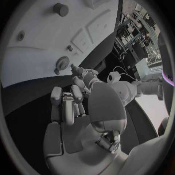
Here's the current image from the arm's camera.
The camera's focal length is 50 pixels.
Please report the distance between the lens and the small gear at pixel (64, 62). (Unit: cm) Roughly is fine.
18
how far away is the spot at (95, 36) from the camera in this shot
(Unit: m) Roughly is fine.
0.17
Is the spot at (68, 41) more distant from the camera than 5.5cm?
yes
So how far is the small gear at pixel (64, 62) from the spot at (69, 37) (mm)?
80
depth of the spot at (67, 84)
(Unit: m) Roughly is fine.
0.47
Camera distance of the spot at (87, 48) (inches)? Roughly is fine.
8
